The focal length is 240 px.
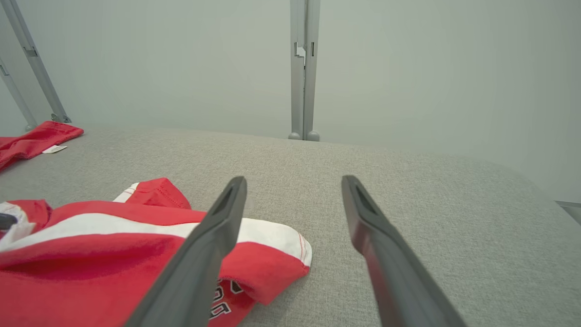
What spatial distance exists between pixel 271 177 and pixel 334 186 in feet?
0.284

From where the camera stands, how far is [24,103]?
0.796m

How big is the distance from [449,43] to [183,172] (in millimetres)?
657

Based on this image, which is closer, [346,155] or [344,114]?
[346,155]

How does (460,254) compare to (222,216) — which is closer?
(222,216)

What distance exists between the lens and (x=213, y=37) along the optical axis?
66.0 cm

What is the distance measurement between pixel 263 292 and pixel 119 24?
88.3 cm

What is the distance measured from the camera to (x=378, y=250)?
7.2 cm

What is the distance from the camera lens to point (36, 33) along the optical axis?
2.468 ft

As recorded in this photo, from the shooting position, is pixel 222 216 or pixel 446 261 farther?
pixel 446 261

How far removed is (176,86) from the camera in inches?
29.87

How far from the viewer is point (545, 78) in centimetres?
56.3

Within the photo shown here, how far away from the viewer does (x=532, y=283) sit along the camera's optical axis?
20.8 cm

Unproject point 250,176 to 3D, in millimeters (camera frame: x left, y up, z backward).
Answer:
(54, -19, -330)

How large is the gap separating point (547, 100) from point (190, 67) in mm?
969

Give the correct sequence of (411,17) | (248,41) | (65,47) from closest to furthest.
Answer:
(411,17) < (248,41) < (65,47)

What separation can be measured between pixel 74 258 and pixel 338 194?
25.1 centimetres

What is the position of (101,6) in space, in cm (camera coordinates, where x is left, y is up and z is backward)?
(56.0, 46.6, -67.1)

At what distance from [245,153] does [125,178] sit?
0.563ft

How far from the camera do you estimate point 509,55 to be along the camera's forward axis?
55.7 cm

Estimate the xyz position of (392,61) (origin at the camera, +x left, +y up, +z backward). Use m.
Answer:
(-0.262, 0.262, -0.617)

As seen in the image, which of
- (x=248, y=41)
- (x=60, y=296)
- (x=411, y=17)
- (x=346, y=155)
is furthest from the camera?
(x=248, y=41)

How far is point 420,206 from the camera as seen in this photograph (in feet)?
0.944
